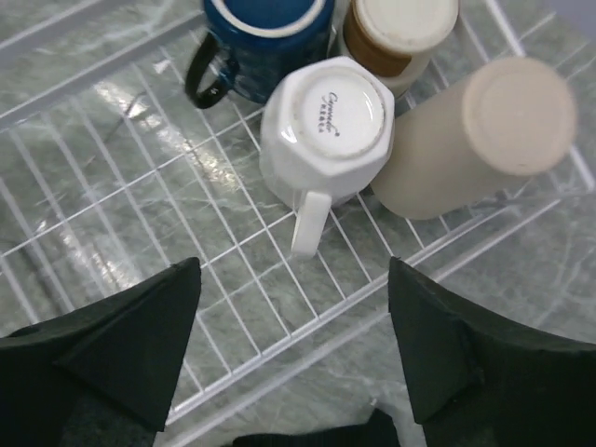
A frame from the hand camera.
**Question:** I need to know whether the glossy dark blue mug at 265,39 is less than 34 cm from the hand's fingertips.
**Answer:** yes

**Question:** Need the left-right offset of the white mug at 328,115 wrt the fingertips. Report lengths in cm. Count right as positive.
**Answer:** 1.6

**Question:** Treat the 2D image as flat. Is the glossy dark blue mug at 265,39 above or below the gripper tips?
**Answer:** above

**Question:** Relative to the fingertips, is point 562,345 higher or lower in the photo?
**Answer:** lower

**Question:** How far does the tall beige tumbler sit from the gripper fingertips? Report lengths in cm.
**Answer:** 11.9

